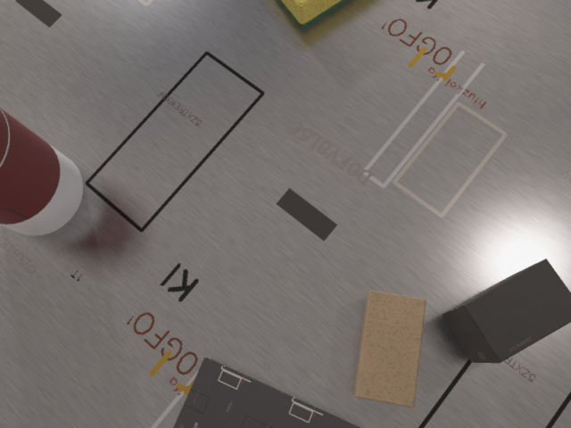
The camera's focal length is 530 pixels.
Q1. what is distance between the spot at column 384, row 325 and the box located at column 511, row 314
Answer in centimeters. Number only.
A1. 8.2

Q2. Okay, the spot at column 198, row 396 versus the box located at column 511, row 314: which one's closer to the camera?
A2. box located at column 511, row 314

Q3. What is the depth value of the spot at column 22, row 194? Answer in centimeters. Number only.
A3. 38.7

Q4. Estimate depth: the spot at column 459, row 300. Answer in centimeters. Number only.
A4. 40.9

Q5. Along the viewing direction, how far away is the spot at column 384, row 325? Answer in centimeters. Number only.
A5. 36.9

